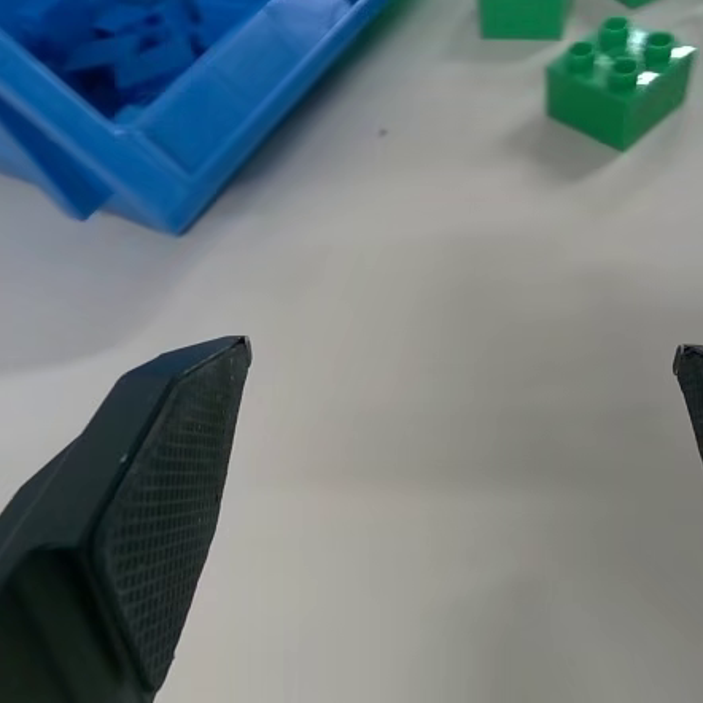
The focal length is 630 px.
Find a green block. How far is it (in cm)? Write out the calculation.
Pixel: (619, 81)
Endpoints: (566, 53), (675, 108)
Size in the image = sqrt((675 - 566)^2 + (108 - 53)^2) = 122 px
Physical size ≈ 3.8 cm
Depth = focal length * physical size / size in the image = 630 * 3.8 / 122 = 19.6 cm
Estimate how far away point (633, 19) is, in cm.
22.8
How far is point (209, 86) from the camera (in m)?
0.20
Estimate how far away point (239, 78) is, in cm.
19.9
